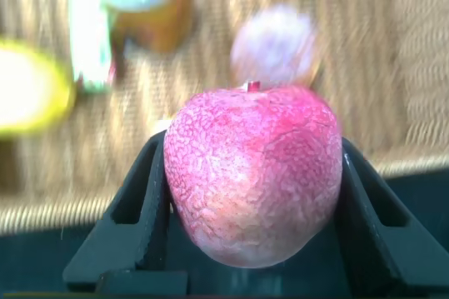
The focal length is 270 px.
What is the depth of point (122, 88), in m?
0.234
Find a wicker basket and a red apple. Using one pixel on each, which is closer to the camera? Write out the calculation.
Wicker basket: pixel (397, 82), depth ≈ 26.7 cm
Red apple: pixel (252, 152), depth ≈ 8.0 cm
Comparison: 8.0 < 26.7
Answer: red apple
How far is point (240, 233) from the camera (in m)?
0.084
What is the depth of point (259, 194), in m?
0.080
